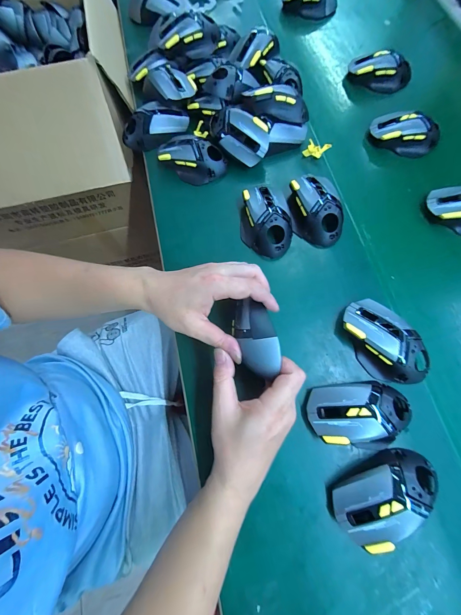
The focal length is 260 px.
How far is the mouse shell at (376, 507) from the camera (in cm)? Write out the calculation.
Edges: (345, 530), (426, 459)
True size ≈ 11.6 cm
Apparent size = √((426 − 345)² + (530 − 459)²) = 108 px
Depth = focal length × true size / apparent size = 260 × 11.6 / 108 = 27.9 cm
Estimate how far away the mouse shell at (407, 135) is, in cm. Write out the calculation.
Edges: (366, 135), (440, 135)
True size ≈ 12.5 cm
Apparent size = 440 − 366 = 74 px
Depth = focal length × true size / apparent size = 260 × 12.5 / 74 = 43.9 cm
